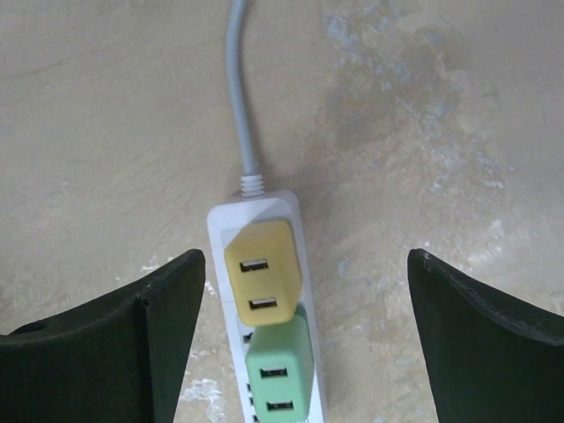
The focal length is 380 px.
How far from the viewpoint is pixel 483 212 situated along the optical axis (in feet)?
0.741

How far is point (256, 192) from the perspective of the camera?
0.225 m

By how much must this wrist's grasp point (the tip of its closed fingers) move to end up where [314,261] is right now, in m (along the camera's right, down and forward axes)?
(0.011, 0.014, 0.095)

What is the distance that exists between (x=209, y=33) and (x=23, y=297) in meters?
0.216

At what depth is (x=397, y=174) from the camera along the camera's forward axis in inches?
8.99

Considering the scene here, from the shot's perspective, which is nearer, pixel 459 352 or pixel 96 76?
pixel 459 352

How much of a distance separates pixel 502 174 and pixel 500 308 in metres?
0.166

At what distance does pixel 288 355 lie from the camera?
17.1cm

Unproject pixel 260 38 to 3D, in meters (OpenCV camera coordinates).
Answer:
(-0.012, -0.101, 0.225)

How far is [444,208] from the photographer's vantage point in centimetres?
22.8

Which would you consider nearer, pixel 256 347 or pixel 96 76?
pixel 256 347

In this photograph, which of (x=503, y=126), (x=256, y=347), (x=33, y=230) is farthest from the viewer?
(x=33, y=230)

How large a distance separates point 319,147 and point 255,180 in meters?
0.044

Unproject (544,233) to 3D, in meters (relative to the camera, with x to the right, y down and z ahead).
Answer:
(0.162, 0.013, 0.223)

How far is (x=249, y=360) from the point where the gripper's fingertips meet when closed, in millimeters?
62

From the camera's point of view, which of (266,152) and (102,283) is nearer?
(266,152)

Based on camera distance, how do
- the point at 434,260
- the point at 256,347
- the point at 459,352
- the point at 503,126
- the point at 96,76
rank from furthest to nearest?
the point at 96,76
the point at 503,126
the point at 256,347
the point at 434,260
the point at 459,352

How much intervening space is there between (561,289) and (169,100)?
0.891 ft

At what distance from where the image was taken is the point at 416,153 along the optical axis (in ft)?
0.738

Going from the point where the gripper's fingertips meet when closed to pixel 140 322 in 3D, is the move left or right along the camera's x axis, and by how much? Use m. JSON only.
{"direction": "left", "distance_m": 0.044}

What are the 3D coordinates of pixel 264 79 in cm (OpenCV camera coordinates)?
(-1.0, -7.8, 22.9)

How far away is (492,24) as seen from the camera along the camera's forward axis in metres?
0.208

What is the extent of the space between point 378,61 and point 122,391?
205 mm

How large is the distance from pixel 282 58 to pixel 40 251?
0.203 m

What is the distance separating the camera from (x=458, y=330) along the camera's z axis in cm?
9.5

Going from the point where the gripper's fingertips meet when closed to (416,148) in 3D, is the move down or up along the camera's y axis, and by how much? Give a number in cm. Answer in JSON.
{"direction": "up", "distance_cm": 5.5}

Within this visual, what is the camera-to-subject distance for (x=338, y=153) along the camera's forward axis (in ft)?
0.757
